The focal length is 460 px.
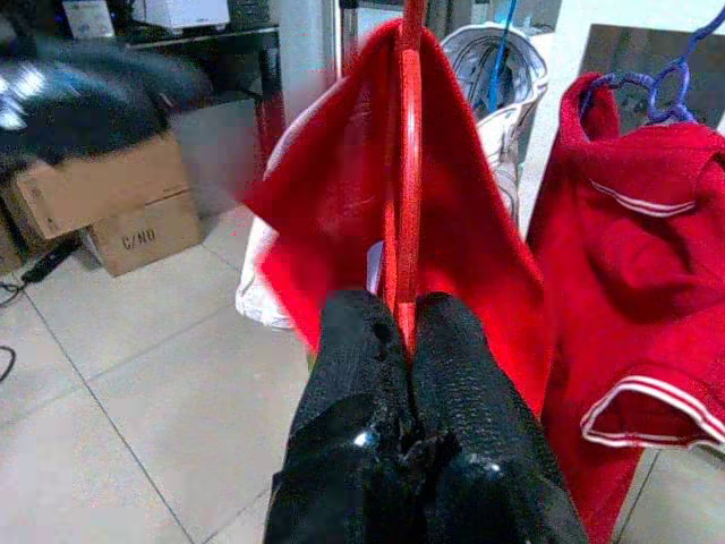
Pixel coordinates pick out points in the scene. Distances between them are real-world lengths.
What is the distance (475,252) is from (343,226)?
0.152 ft

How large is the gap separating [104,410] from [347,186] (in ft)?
4.11

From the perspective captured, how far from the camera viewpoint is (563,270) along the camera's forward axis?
1.409ft

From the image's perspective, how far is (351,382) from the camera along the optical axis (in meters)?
0.06

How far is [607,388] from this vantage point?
311 millimetres

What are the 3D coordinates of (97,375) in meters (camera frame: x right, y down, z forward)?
(-0.730, 0.297, 1.248)

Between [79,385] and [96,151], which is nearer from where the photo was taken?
[96,151]

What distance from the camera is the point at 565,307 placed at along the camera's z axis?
1.350ft

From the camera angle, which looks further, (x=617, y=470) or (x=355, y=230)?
(x=617, y=470)

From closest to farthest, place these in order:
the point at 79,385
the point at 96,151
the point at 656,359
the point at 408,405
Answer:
the point at 408,405 → the point at 96,151 → the point at 656,359 → the point at 79,385

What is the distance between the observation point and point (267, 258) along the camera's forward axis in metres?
0.17

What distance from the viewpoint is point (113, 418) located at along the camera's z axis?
1127mm

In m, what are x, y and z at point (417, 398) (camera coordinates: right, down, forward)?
(0.008, 0.019, 0.065)

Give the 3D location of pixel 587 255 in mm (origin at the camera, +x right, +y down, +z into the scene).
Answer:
(197, -10, 402)

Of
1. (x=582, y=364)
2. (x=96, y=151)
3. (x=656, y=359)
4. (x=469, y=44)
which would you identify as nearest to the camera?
(x=96, y=151)

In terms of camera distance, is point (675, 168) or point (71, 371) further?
point (71, 371)

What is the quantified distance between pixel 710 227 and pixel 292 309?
0.905 ft

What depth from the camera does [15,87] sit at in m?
0.13

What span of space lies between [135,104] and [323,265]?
8.0 centimetres

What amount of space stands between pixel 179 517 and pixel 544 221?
2.944 ft

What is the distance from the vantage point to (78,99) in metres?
0.13

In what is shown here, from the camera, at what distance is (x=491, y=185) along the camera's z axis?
0.13m

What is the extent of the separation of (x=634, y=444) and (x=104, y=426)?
3.822ft
